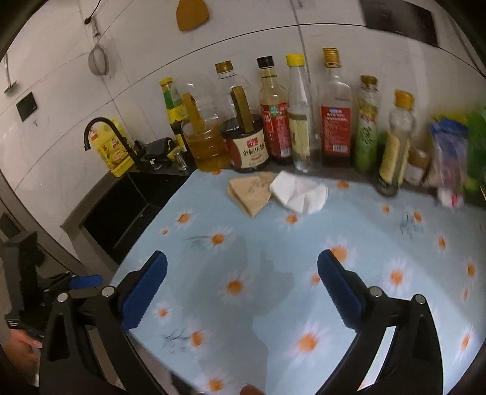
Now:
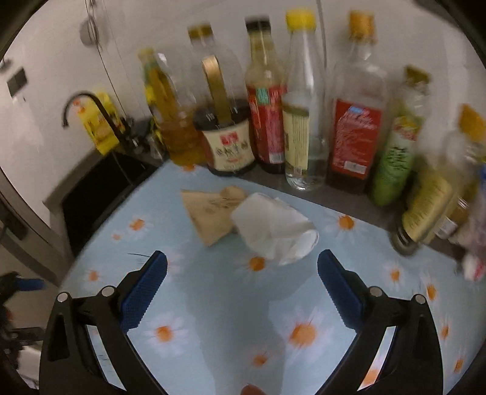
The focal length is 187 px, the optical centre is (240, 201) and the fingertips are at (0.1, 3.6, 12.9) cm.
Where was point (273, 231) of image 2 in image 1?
[300, 194]
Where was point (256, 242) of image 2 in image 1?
[291, 202]
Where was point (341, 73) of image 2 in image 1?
[321, 89]
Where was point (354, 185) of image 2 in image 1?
[342, 162]
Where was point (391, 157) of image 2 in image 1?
[362, 135]
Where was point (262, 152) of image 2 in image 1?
[275, 150]
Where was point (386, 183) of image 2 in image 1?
[363, 153]
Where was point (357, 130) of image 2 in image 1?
[337, 123]
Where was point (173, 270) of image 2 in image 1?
[228, 239]
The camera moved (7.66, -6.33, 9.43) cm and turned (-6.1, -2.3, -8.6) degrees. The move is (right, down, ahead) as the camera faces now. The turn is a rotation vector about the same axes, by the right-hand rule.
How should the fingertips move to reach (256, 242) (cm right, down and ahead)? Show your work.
In image 1: (291, 202)
Lens distortion: small
Without the rotation = (291, 202) rotated by (6.1, 2.3, 8.6) degrees = (300, 190)
Parallax in y = 190 - 242 = -52 px
Pixels from centre = 190 - 201 = -11 px
Depth = (focal length * move down - pixels from centre * move ahead) / parallax = (187 * (-6.33) - (-11) * 9.43) / (-52) = (-1183.71 - (-103.73)) / (-52) = -1079.98 / (-52) = 20.8 cm
Right of the camera = (x - centre x) * depth / focal length = (256 - 240) * 20.8 / 187 = 1.8 cm
Down from the camera = (y - centre y) * depth / focal length = (242 - 201) * 20.8 / 187 = 4.6 cm
From the fingertips = (right, down, depth) - fingertips = (1.8, 4.6, 20.8) - (0.1, 3.6, 12.9) = (1.7, 1.0, 7.9) cm
Between the fingers? no
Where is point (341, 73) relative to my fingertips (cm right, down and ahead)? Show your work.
In image 1: (321, 89)
Lens distortion: too large to triangulate
Depth ~ 15.2 cm
Right of the camera ~ 11.5 cm
Down from the camera ~ -14.6 cm
From the fingertips = (right, down, depth) - fingertips = (11.5, -14.6, 15.2) - (0.1, 3.6, 12.9) = (11.4, -18.2, 2.3) cm
Between the fingers? no
